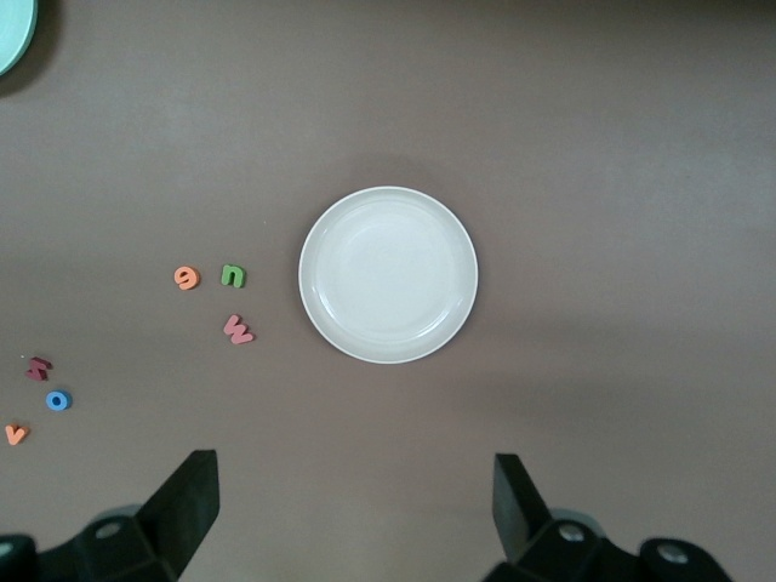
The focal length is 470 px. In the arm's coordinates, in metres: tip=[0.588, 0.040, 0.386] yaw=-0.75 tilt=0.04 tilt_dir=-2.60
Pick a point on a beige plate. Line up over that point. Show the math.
Beige plate: pixel (388, 275)
Where the gripper would land: (382, 293)
Error right in the picture ≈ 0.008 m
Error up in the picture ≈ 0.021 m
Picture right, in the arm's axes = (cos(yaw), sin(yaw)) = (cos(-0.75), sin(-0.75)) = (0.732, -0.682)
Picture up, in the arm's axes = (-sin(yaw), cos(yaw)) = (0.682, 0.732)
Move = error right × picture right + error up × picture up = 0.008 × (0.732, -0.682) + 0.021 × (0.682, 0.732) = (0.020, 0.010) m
New position = tip + move = (0.588, 0.040) + (0.020, 0.010) = (0.608, 0.050) m
Length of the move = √(0.020² + 0.010²) = 0.022 m
Lined up before moving (within 0.02 m)? 0.022 ≥ 0.02, so no
